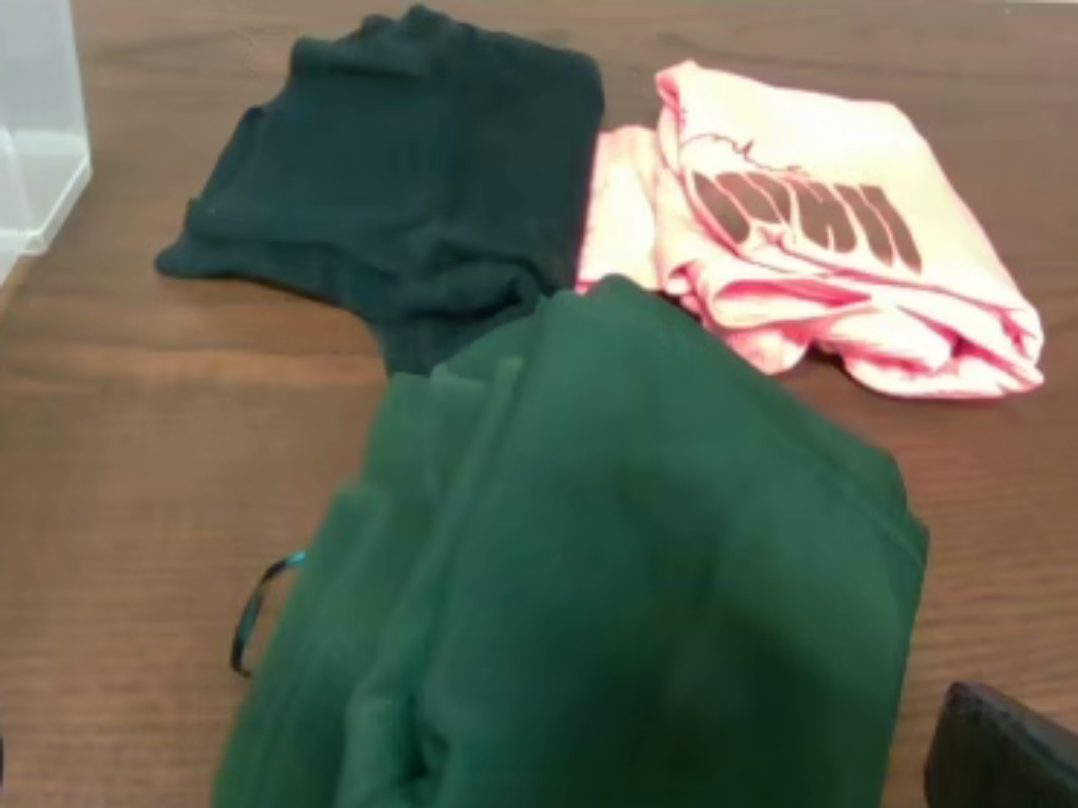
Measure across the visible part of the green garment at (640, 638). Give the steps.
True size ≈ 13.9 cm
Opposite edges: (301, 580), (899, 683)
Apparent size = √((899 − 301)² + (683 − 580)²) = 607 px
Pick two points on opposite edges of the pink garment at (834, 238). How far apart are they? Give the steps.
True size ≈ 15.6 cm
Opposite edges: (593, 189), (1005, 273)
Apparent size = √((1005 − 593)² + (273 − 189)²) = 420 px
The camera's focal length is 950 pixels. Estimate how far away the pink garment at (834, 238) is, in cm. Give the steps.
Distance from the camera = focal length × true size / apparent size = 950 × 15.6 / 420 = 35.3 cm
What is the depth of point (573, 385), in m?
0.20
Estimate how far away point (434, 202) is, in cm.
36.3
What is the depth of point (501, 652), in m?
0.17
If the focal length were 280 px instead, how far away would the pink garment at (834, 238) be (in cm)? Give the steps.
Distance from the camera = focal length × true size / apparent size = 280 × 15.6 / 420 = 10.4 cm
